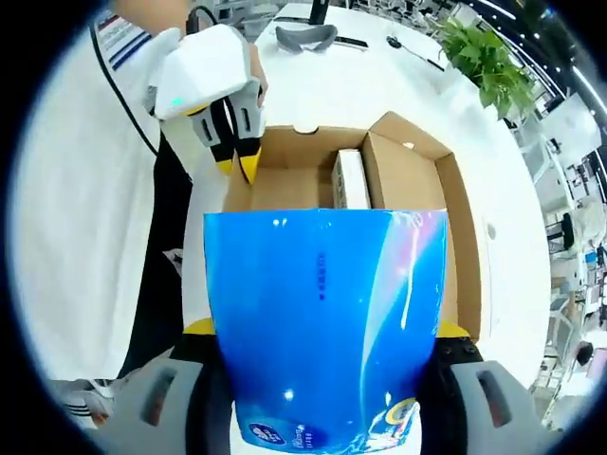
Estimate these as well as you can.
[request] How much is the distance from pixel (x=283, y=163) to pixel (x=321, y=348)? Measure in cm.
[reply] 25.5 cm
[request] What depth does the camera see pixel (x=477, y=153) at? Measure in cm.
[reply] 40.2 cm
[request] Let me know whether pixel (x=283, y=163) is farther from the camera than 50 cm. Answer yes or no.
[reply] no
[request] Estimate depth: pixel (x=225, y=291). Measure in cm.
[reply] 6.4 cm
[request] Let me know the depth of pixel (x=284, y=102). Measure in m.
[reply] 0.323 m
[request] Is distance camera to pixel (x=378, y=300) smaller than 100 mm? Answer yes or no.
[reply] yes
